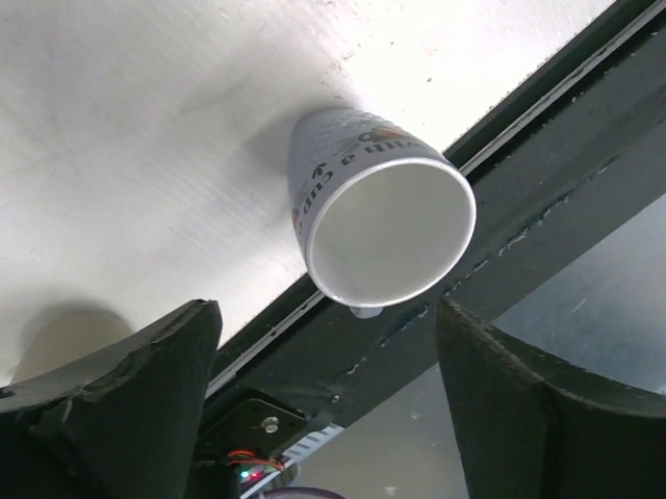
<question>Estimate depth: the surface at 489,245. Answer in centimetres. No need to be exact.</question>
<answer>about 32 centimetres</answer>
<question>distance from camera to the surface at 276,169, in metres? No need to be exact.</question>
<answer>about 0.24 metres</answer>
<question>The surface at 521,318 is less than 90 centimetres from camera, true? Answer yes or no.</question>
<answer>yes</answer>
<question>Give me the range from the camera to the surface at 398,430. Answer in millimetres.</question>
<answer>about 431 millimetres</answer>
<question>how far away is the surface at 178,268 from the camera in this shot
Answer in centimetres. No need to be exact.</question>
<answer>about 25 centimetres</answer>
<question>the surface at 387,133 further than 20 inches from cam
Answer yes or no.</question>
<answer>no</answer>
